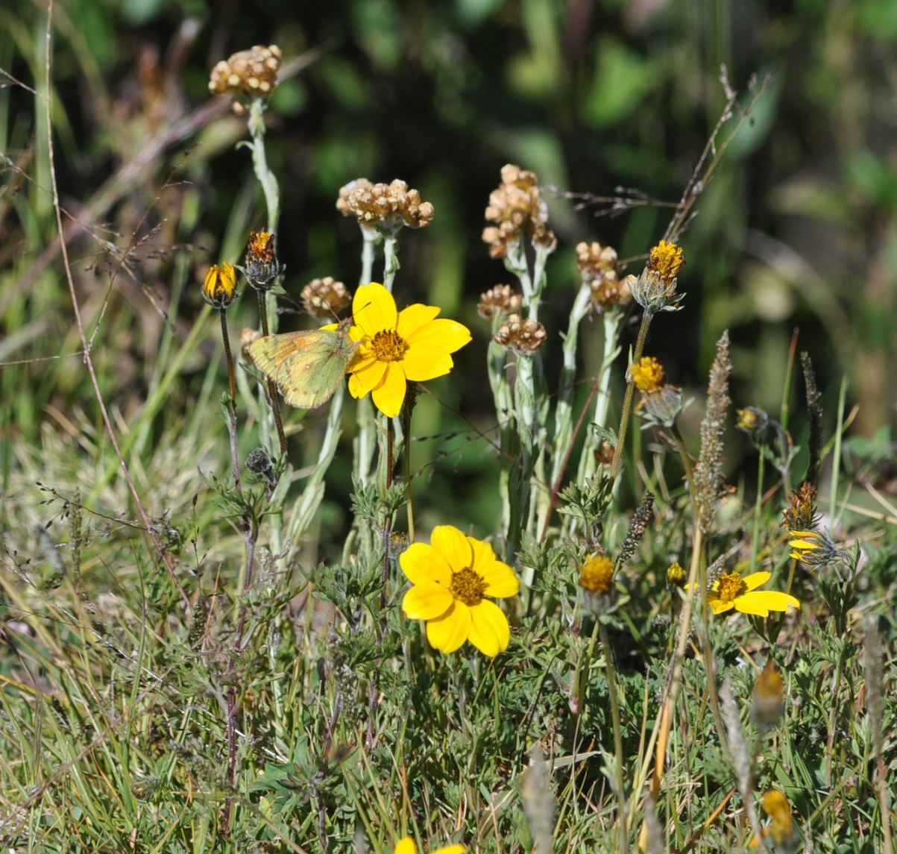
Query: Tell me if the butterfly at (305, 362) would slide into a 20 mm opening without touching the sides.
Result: no
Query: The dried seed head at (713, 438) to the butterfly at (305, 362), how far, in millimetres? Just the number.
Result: 135
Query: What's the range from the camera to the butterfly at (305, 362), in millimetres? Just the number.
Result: 468
